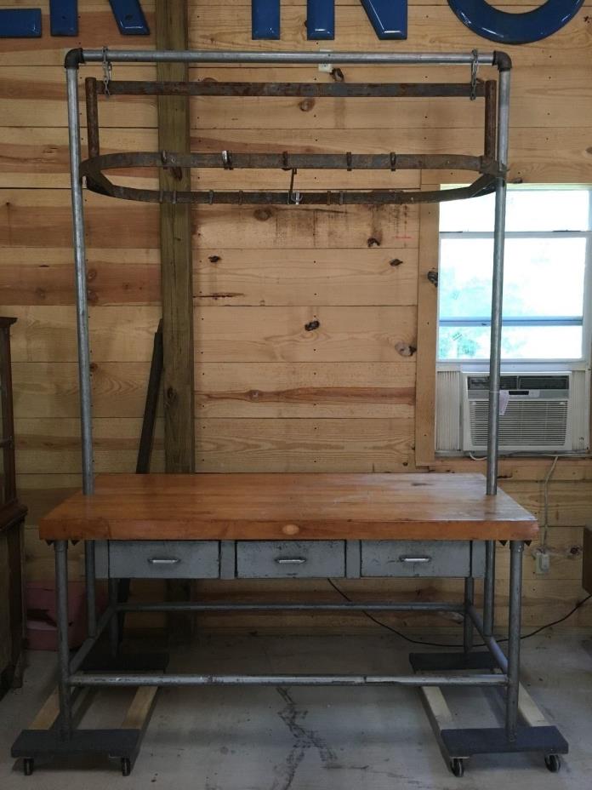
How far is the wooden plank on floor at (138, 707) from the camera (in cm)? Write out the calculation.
Opposite edges: (149, 686), (133, 728)
Real size ≈ 15.1 cm
Size in the image = √((149 − 133)² + (728 − 686)²) = 45 px
Focal length ≈ 650 px
Depth = focal length × real size / size in the image = 650 × 15.1 / 45 = 218.1 cm
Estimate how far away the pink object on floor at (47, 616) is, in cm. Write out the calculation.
Opposite edges: (25, 599), (105, 599)
Real size ≈ 32.8 cm
Size in the image = 105 − 25 = 80 px
Depth = focal length × real size / size in the image = 650 × 32.8 / 80 = 266.5 cm
